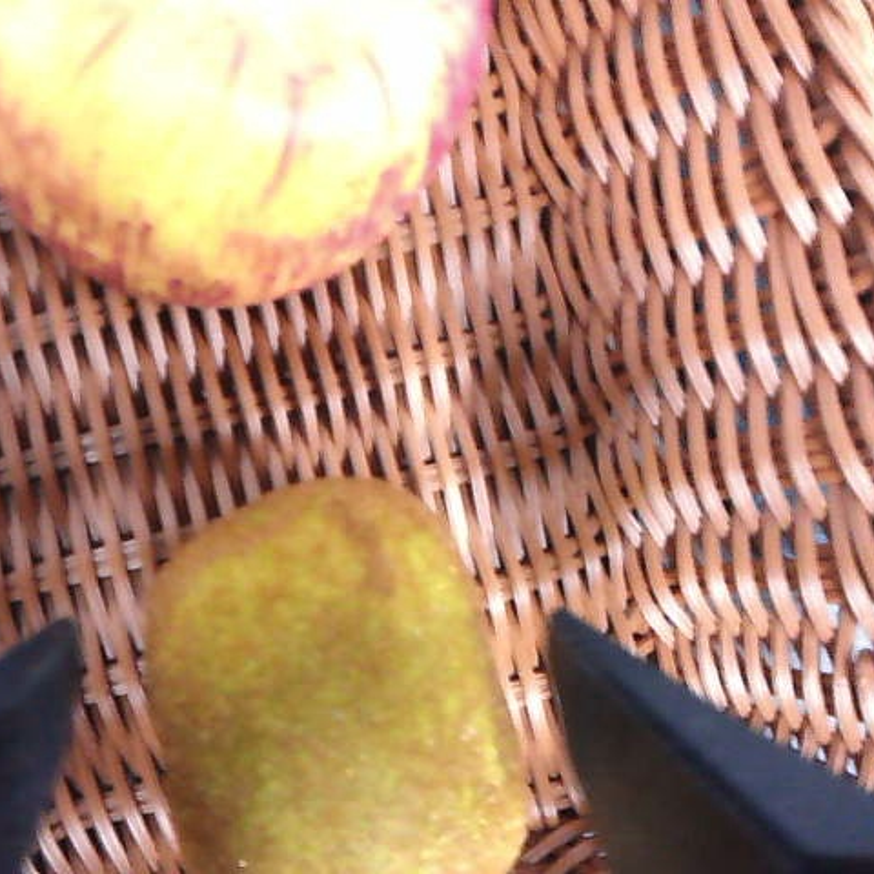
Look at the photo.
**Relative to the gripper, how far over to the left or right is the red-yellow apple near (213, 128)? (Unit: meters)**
left: 0.012 meters

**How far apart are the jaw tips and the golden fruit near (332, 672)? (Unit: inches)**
0.7 inches

